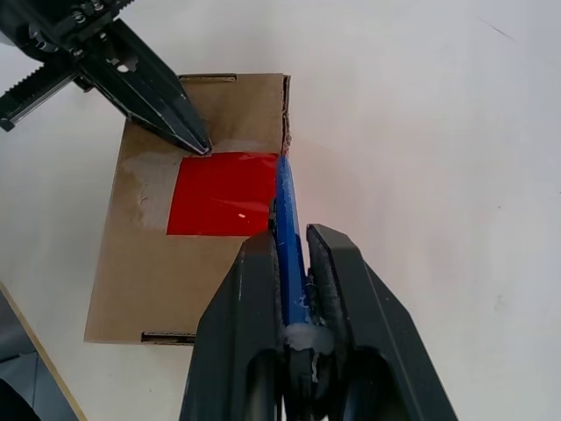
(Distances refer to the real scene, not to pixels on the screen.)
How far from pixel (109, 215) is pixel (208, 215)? 0.047m.
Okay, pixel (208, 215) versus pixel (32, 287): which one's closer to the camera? Pixel (208, 215).
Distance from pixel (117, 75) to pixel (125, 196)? 0.055m.
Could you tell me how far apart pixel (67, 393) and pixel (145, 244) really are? 0.123m.
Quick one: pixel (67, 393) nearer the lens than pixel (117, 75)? Nope.
